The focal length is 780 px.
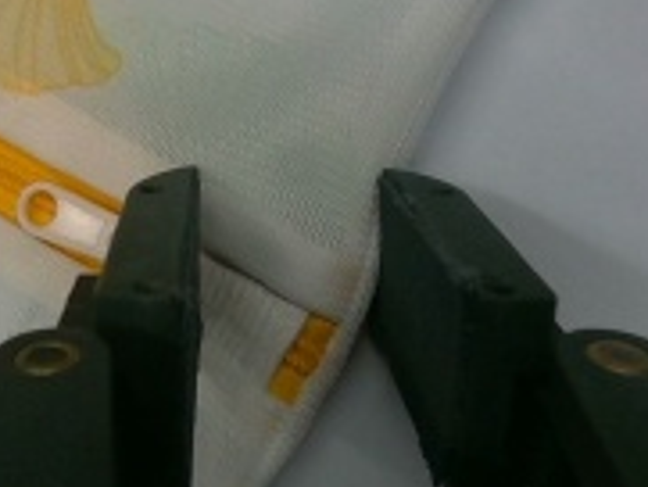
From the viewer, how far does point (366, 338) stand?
10.1cm

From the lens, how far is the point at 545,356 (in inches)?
2.96

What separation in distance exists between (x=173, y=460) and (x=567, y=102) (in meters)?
0.083

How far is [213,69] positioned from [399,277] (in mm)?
46

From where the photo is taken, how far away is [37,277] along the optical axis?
111 millimetres

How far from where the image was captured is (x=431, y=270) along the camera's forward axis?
8.2 cm

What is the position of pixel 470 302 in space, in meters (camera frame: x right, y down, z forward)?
(0.013, 0.005, 0.074)

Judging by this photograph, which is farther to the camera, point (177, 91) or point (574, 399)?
point (177, 91)

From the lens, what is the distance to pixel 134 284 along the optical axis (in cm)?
7.4

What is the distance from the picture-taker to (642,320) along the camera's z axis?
0.396ft

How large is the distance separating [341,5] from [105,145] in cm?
4.1

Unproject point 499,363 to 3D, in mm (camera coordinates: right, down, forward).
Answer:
(16, 11, 75)

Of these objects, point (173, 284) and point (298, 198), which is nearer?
point (173, 284)

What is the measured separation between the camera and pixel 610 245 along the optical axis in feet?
0.400

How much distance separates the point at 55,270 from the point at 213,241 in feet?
0.078

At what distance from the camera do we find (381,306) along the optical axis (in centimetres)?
9.9

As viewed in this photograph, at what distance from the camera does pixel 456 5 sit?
11.8 cm

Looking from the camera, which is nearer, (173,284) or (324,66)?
(173,284)

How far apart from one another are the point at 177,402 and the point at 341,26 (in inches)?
2.53

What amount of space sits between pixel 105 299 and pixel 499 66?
0.261ft

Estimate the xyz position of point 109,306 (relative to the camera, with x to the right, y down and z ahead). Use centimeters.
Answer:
(-2.0, 0.6, 7.1)
